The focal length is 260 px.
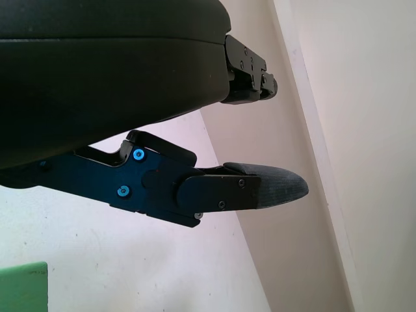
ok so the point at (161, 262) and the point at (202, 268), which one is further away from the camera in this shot point at (202, 268)
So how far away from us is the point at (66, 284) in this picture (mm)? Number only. 183
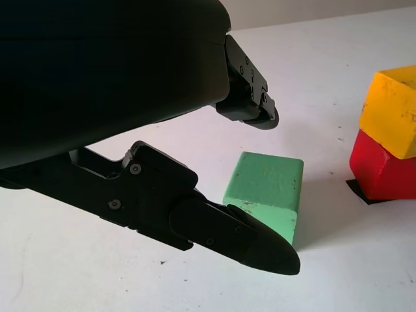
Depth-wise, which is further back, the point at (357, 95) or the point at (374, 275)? point at (357, 95)
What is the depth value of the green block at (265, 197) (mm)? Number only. 157
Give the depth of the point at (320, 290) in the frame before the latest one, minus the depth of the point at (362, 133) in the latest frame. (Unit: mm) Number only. 360
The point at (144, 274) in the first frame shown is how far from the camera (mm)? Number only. 255
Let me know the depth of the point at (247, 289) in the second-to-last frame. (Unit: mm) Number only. 487
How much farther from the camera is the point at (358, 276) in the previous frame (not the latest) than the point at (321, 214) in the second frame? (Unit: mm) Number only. 336
